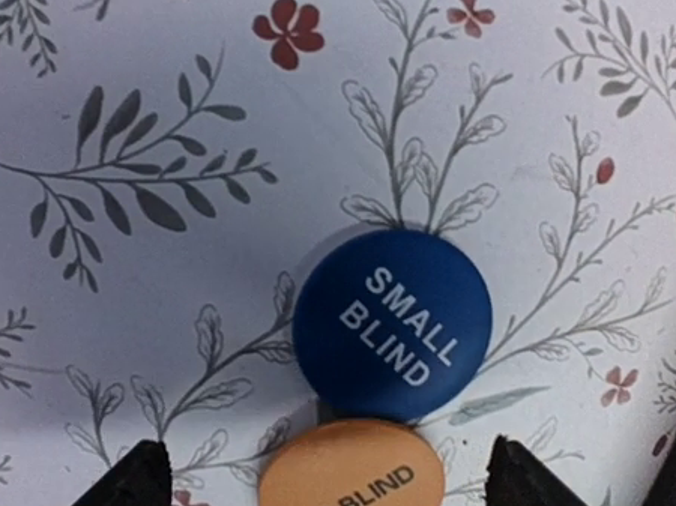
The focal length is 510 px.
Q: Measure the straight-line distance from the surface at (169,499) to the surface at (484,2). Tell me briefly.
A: Somewhere around 137 millimetres.
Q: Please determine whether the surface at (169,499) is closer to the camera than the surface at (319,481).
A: yes
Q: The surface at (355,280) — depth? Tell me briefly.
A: Depth: 116 millimetres.
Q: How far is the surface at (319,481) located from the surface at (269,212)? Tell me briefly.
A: Estimated: 68 millimetres.
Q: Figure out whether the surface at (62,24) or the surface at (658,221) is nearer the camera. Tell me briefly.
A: The surface at (62,24), it seems.
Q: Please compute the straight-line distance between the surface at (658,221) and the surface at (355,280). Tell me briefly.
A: roughly 93 millimetres
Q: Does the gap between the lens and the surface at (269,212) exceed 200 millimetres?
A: no
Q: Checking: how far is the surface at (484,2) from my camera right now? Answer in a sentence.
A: It's 115 millimetres away.
